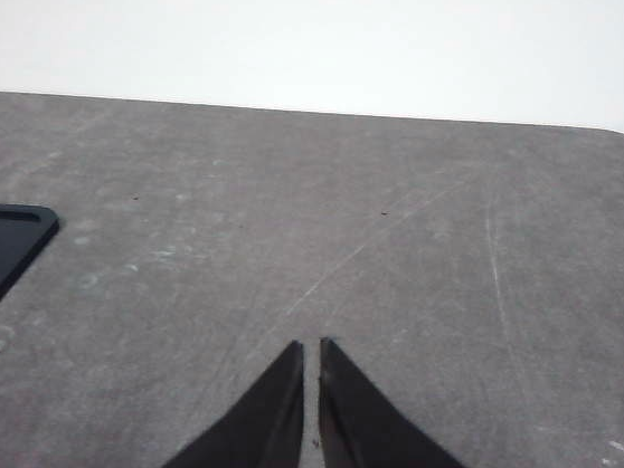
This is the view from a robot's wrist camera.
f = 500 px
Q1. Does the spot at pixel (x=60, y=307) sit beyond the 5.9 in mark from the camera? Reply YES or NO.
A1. YES

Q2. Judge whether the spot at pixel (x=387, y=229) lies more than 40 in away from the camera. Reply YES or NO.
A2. NO

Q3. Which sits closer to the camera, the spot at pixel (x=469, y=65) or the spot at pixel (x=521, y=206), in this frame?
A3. the spot at pixel (x=521, y=206)

